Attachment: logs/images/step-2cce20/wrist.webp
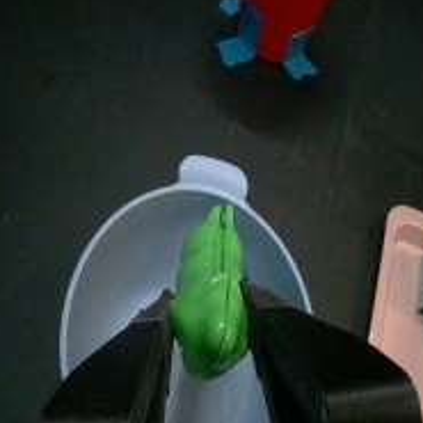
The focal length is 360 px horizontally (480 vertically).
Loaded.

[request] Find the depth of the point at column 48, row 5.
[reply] 32.5 cm
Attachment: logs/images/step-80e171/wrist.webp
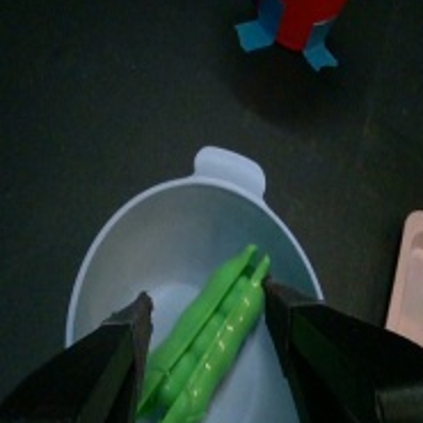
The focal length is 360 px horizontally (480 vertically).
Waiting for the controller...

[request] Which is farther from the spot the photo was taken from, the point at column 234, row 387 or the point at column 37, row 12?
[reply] the point at column 37, row 12
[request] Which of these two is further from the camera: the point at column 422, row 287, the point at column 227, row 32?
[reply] the point at column 227, row 32
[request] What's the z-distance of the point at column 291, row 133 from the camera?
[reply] 27.6 cm
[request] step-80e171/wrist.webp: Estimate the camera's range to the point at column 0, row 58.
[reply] 25.8 cm
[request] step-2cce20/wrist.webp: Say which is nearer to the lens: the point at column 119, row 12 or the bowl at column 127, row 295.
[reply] the bowl at column 127, row 295
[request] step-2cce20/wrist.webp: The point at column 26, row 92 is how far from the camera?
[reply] 28.2 cm
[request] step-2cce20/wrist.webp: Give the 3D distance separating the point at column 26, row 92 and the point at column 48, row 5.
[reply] 8.1 cm
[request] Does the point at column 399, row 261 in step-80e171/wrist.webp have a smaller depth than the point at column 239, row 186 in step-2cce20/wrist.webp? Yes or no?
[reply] no
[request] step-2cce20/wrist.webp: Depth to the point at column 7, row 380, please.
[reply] 19.5 cm
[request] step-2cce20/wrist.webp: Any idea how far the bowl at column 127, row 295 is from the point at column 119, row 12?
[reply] 22.1 cm
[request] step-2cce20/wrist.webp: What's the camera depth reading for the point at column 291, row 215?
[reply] 26.8 cm
